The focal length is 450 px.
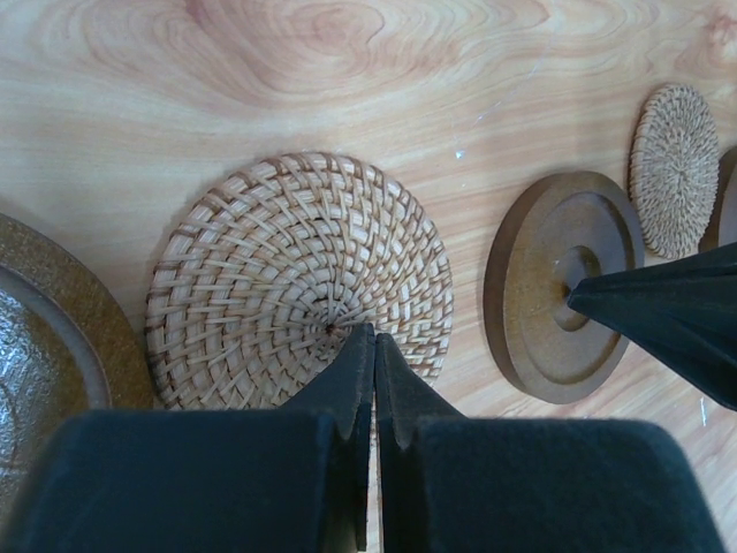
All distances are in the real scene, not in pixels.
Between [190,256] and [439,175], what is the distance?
3.74 inches

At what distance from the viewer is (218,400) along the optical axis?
0.131 meters

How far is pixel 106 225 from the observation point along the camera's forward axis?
0.114 m

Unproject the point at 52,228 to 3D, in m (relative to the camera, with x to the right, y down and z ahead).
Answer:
(-0.078, -0.013, 0.108)

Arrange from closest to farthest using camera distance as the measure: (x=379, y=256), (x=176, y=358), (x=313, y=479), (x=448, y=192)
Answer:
(x=313, y=479) → (x=176, y=358) → (x=379, y=256) → (x=448, y=192)

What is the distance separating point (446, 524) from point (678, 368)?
20.7 centimetres

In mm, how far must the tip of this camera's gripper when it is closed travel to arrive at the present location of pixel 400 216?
43

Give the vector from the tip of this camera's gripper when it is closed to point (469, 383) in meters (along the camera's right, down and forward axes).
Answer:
(0.041, 0.025, 0.043)

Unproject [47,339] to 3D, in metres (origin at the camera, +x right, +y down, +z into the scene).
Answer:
(-0.075, 0.013, 0.102)

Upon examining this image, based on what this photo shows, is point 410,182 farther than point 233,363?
Yes

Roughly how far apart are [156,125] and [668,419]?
0.340 m

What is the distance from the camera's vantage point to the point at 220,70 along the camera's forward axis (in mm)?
124

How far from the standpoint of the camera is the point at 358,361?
109 millimetres

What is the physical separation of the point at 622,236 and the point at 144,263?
0.217 meters

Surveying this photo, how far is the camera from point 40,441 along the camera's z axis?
104mm

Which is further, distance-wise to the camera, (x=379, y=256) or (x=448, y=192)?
(x=448, y=192)

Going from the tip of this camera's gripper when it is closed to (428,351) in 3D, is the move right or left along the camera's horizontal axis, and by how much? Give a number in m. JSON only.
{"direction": "right", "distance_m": 0.021}

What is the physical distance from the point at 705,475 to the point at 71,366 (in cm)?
42.3

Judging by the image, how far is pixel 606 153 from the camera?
0.227m

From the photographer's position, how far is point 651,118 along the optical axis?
23.7cm

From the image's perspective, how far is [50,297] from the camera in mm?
101

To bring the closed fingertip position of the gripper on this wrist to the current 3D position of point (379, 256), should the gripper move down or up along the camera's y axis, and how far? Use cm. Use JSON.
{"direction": "up", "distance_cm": 2.7}

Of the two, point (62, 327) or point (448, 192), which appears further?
point (448, 192)

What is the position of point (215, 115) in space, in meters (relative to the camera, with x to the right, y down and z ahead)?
(-0.045, -0.046, 0.125)

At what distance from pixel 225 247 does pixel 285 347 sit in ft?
0.117

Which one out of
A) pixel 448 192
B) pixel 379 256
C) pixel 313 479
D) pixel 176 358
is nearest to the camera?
pixel 313 479

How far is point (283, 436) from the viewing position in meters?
0.034
